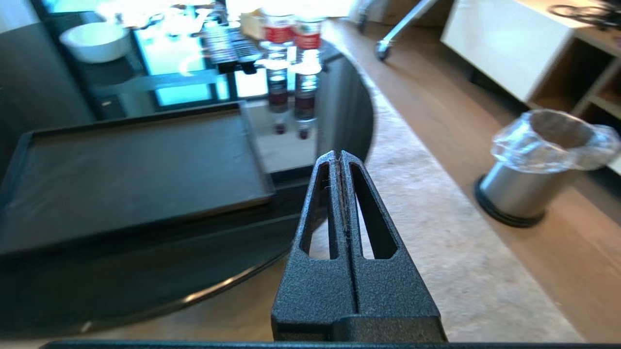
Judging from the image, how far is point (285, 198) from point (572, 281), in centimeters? roughly 93.3 centimeters
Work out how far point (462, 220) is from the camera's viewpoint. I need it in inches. It's 40.3 inches away.
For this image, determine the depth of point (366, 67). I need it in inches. 67.4 inches from the camera.
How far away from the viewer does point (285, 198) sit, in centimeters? Close to 45.7 centimeters.
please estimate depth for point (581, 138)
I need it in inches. About 35.7 inches.
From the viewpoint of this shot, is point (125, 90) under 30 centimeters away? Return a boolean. false
